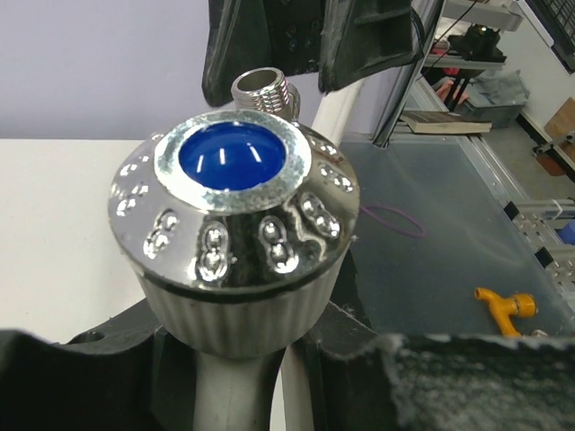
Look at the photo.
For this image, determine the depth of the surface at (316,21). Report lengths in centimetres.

Looks like 22.8 centimetres.

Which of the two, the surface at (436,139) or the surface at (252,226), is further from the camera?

The surface at (436,139) is further away.

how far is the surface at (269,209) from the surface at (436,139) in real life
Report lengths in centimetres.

Looks like 101.8 centimetres.

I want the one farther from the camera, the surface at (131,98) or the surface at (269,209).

The surface at (131,98) is deeper.

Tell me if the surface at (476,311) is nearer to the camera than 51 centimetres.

nope

